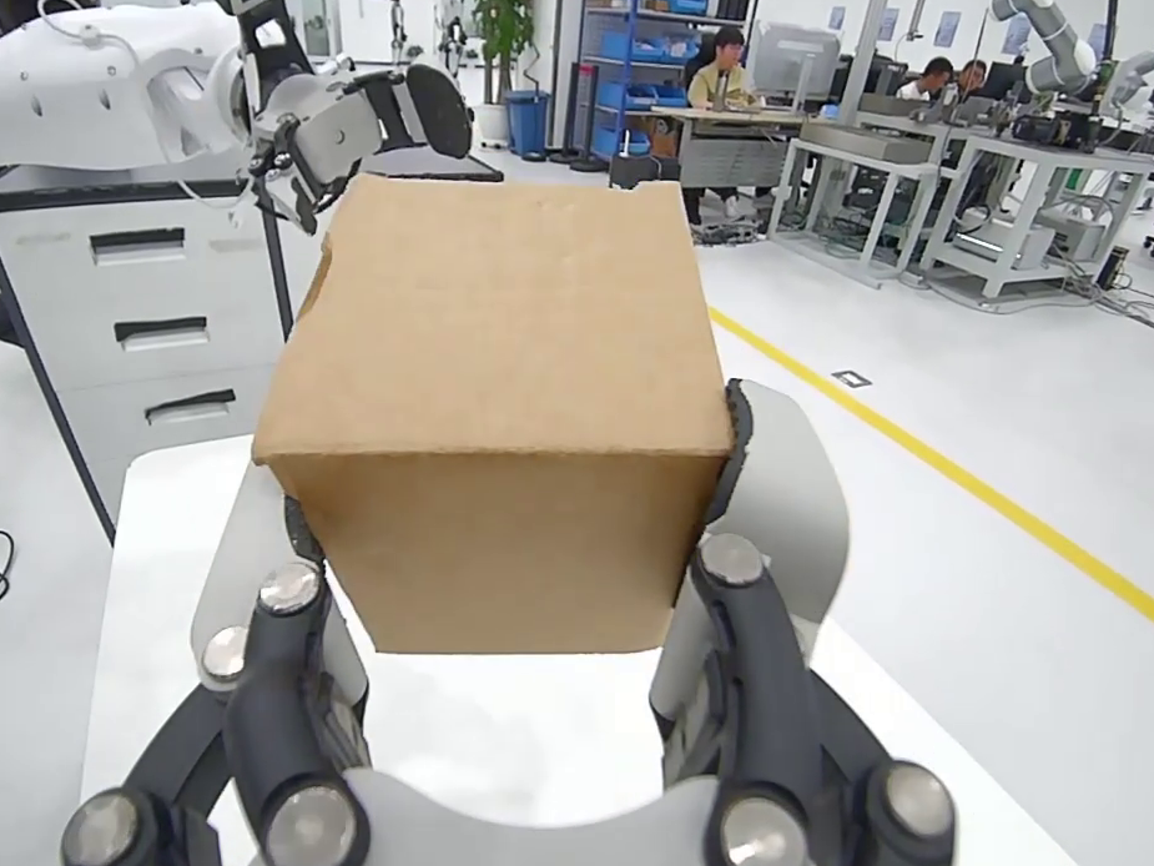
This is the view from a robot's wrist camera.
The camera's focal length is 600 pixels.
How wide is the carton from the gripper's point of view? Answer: Just about 3.0 in.
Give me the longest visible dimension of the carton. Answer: It's about 4.4 in long.
